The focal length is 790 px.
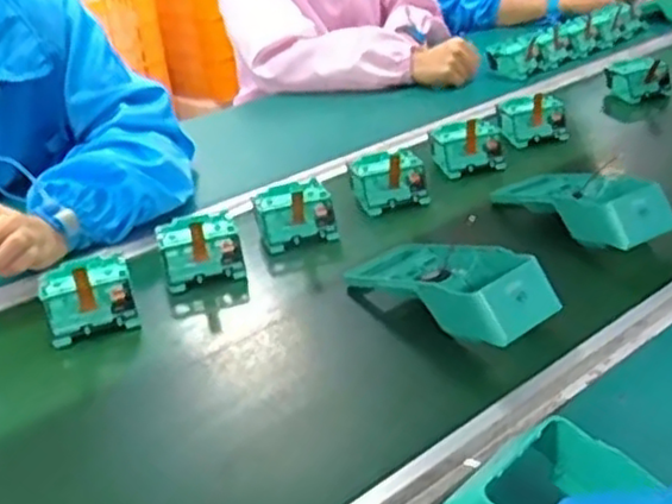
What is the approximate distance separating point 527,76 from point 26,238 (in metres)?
0.770

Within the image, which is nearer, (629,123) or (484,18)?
(629,123)

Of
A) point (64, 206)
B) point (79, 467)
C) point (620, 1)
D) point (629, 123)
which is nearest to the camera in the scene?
point (79, 467)

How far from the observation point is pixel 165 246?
0.751 m

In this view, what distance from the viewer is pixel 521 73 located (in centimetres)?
118.1

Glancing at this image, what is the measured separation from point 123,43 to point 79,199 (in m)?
1.472

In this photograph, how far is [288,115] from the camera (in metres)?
1.194

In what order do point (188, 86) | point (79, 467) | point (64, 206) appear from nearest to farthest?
point (79, 467) → point (64, 206) → point (188, 86)

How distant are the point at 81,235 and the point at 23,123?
23.3 centimetres

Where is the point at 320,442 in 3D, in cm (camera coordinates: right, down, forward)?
(-1.2, 15.3, 63.9)

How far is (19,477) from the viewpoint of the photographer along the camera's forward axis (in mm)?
618

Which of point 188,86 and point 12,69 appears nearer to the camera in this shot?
point 12,69

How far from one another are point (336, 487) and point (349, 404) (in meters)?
0.065

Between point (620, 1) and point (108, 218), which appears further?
point (620, 1)

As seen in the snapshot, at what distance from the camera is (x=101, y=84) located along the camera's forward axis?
3.106ft

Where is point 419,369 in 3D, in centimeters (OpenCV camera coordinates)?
(6.6, 9.3, 62.9)

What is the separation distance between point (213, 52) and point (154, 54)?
194 millimetres

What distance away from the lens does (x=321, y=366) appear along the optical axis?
2.163 ft

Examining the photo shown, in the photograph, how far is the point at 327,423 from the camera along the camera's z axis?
0.642m

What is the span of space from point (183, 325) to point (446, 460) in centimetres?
27.8

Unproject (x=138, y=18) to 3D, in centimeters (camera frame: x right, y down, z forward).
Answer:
(-55.3, -65.6, 226.7)

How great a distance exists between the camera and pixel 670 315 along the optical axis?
628mm

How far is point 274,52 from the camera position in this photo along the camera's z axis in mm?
1233
